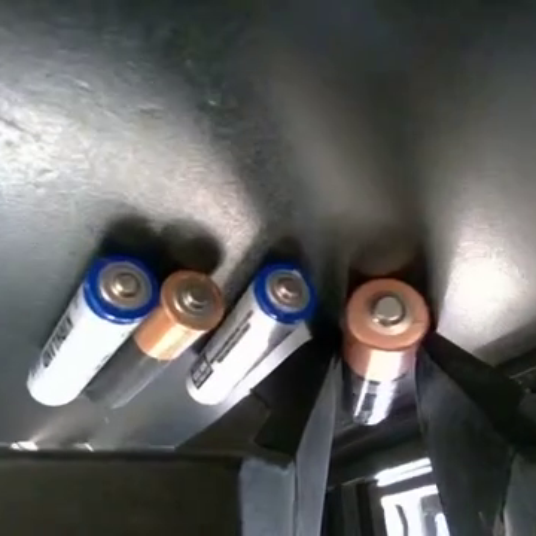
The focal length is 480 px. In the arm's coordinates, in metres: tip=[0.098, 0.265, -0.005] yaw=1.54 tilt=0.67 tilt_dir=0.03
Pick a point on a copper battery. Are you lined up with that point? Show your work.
Copper battery: pixel (380, 335)
Going straight down, the gripper lands at: (367, 354)
Error right in the picture ≈ 0.000 m
Error up in the picture ≈ 0.023 m
Picture right, in the arm's axes = (cos(yaw), sin(yaw)) = (cos(1.54), sin(1.54)) = (0.031, 1.000)
Picture up, in the arm's axes = (-sin(yaw), cos(yaw)) = (-1.000, 0.031)
Move = error right * picture right + error up * picture up = 0.000 * (0.031, 1.000) + 0.023 * (-1.000, 0.031) = (-0.023, 0.001) m
Target = tip + move = (0.098, 0.265) + (-0.023, 0.001) = (0.075, 0.266) m
Length of the move = sqrt((-0.023)^2 + 0.001^2) = 0.023 m
Lined up (within 0.02 m)? 0.023 >= 0.02, so no
